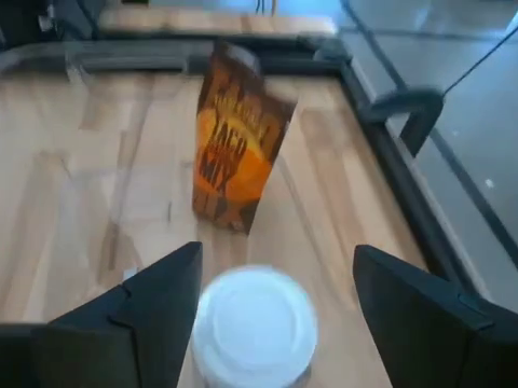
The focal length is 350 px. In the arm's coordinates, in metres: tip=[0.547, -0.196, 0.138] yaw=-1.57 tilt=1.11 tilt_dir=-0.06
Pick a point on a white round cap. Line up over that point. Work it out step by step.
White round cap: at (256, 321)
Spot straight below the gripper: (271, 300)
Gap right in the picture ≈ -0.005 m
Gap up in the picture ≈ -0.009 m
Picture right, in the arm's axes = (cos(yaw), sin(yaw)) = (cos(-1.57), sin(-1.57)) = (0.001, -1.000)
Picture up, in the arm's axes = (-sin(yaw), cos(yaw)) = (1.000, 0.001)
Move = gap right · picture right + gap up · picture up = -0.005 · (0.001, -1.000) + (-0.009) · (1.000, 0.001) = (-0.009, 0.005) m
New position = tip + move = (0.547, -0.196) + (-0.009, 0.005) = (0.538, -0.191) m
Length of the move = √((-0.009)² + 0.005²) = 0.010 m
Lined up to begin with (within 0.02 m)? 0.010 < 0.02, so yes
